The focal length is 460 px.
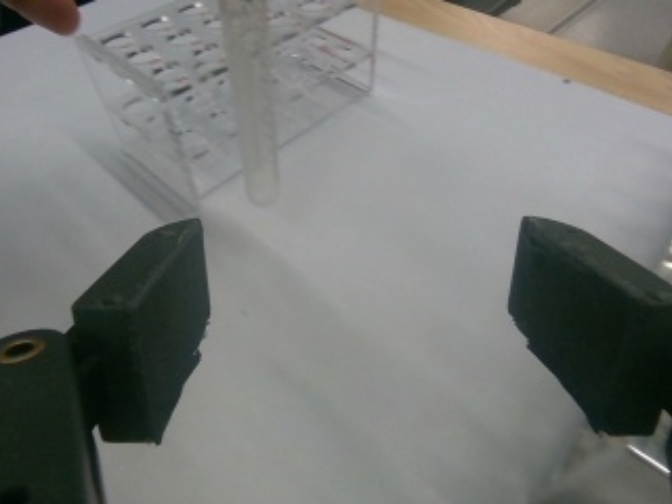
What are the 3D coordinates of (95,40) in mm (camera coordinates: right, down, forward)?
(-124, -109, 232)

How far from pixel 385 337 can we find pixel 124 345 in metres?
0.148

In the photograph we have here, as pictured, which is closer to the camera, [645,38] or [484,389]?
[484,389]

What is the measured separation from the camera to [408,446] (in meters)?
0.175

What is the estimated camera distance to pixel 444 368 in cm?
19.5

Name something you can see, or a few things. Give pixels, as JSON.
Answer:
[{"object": "clear rack", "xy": [229, 95]}]

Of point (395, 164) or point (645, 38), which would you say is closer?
point (395, 164)

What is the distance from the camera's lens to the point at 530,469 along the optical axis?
0.557 ft

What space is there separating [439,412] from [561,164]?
176mm

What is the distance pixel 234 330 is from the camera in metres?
0.207

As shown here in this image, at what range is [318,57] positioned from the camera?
27.8 cm

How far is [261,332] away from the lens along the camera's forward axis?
8.12 inches

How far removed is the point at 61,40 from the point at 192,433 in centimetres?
37.1

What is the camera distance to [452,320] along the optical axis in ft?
0.688

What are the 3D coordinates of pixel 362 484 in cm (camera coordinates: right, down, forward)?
(1.0, 8.5, 16.7)

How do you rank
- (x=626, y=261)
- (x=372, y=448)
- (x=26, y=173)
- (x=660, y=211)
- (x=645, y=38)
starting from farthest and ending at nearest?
(x=645, y=38) → (x=26, y=173) → (x=660, y=211) → (x=372, y=448) → (x=626, y=261)

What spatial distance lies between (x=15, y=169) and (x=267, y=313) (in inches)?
7.77

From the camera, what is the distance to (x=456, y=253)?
23.4 cm
